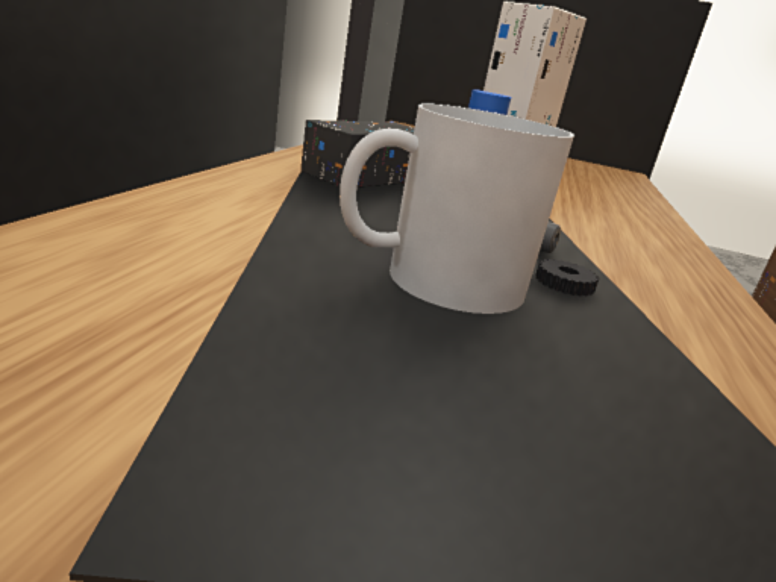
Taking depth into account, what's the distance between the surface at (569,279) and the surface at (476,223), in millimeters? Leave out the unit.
110
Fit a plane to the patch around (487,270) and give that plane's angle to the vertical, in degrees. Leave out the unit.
1
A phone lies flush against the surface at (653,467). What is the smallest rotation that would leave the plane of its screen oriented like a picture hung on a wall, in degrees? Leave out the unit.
90
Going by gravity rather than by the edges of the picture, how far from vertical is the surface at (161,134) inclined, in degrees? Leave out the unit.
0
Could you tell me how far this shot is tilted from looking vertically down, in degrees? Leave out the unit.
66
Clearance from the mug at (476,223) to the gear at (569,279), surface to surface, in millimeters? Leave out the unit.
22
